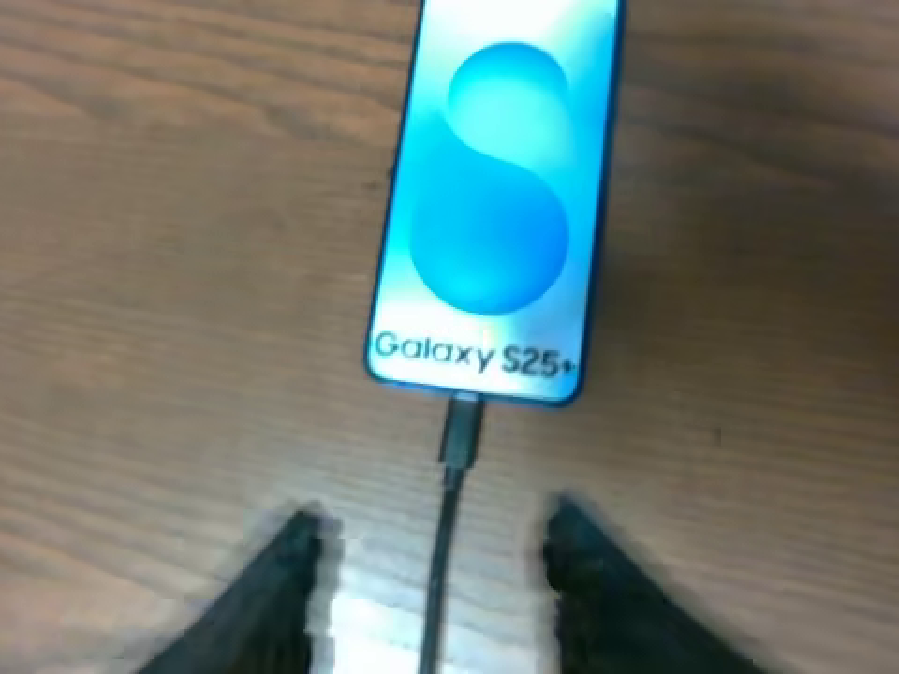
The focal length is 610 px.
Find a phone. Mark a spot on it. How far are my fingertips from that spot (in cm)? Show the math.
Where the fingertips would meet: pixel (416, 558), depth ≈ 9.5 cm
Phone: pixel (437, 321), depth ≈ 20.8 cm
Forward = object depth − fingertip depth = 20.8 − 9.5 = 11.3 cm
Right of the fingertips ≈ 0.7 cm
Down from the fingertips ≈ -4.0 cm
Distance = √(forward² + right² + down²) = √(11.3² + 0.7² + (-4.0)²) = 12.0 cm
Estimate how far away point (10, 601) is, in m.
0.222
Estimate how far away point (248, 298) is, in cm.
22.8
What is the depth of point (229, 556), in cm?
21.3
